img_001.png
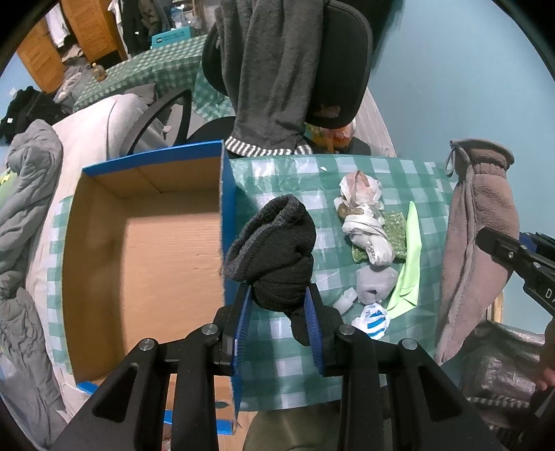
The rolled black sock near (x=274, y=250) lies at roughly 110 millimetres from the camera.
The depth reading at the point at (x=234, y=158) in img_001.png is 599 millimetres.
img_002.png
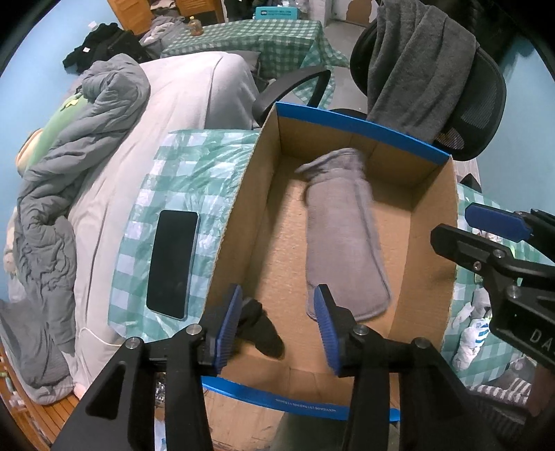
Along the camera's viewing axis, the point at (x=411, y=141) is 192 millimetres out.
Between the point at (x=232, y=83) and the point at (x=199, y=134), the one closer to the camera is the point at (x=199, y=134).
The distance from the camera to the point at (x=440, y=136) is 439 millimetres.
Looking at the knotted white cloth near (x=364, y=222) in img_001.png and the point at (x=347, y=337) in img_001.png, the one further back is the knotted white cloth near (x=364, y=222) in img_001.png.
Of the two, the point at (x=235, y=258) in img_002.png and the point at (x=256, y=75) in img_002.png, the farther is the point at (x=256, y=75) in img_002.png.
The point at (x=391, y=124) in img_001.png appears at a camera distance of 692 millimetres.
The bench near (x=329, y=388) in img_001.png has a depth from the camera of 249 millimetres.
